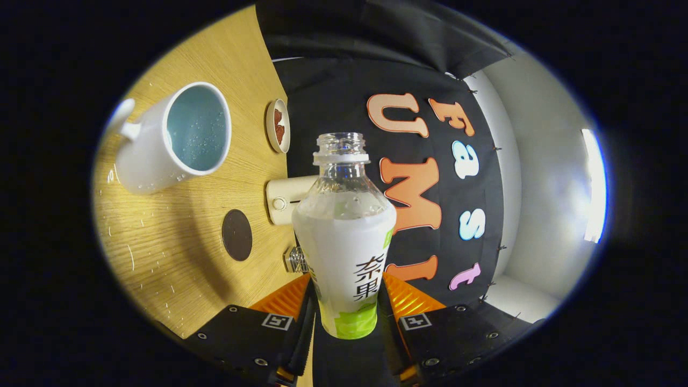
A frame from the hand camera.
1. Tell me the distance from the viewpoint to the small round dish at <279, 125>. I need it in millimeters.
about 472 millimeters
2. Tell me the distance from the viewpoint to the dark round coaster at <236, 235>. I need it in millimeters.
about 250 millimeters
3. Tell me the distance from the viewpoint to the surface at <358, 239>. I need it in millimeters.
about 81 millimeters
